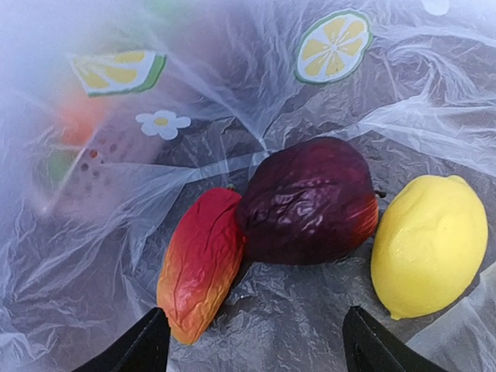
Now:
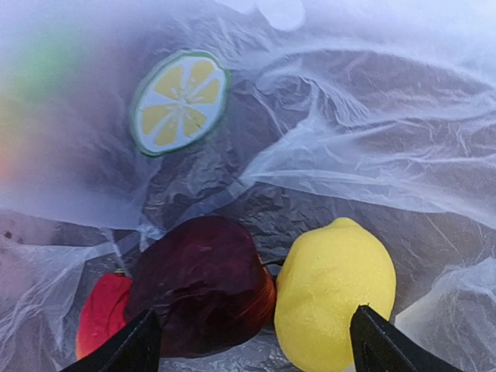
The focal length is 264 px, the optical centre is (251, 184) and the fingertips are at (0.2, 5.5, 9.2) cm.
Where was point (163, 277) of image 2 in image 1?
[289, 172]
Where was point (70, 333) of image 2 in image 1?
[149, 253]
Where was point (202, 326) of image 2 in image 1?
[314, 222]
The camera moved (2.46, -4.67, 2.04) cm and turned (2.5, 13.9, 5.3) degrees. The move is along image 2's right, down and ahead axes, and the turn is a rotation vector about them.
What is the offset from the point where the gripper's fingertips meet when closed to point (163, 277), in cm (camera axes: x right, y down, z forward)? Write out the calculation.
Match in image 1: (289, 172)
Lens distortion: too large to triangulate
Estimated depth ~ 11.4 cm
Right of the camera ~ -4.1 cm
Down from the camera ~ 4.4 cm
From the fingertips = (right, down, depth) - fingertips = (-4.1, 4.4, 11.4) - (0.2, 5.5, 9.2) = (-4.3, -1.1, 2.2) cm
Is that point where the fingertips would close? no
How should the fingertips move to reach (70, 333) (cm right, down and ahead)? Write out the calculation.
Match in image 1: (149, 253)
Lens distortion: too large to triangulate
Estimated depth ~ 15.9 cm
Right of the camera ~ -15.2 cm
Down from the camera ~ 12.5 cm
From the fingertips = (right, down, depth) - fingertips = (-15.2, 12.5, 15.9) - (0.2, 5.5, 9.2) = (-15.4, 7.0, 6.7) cm
Is that point where the fingertips would close? no
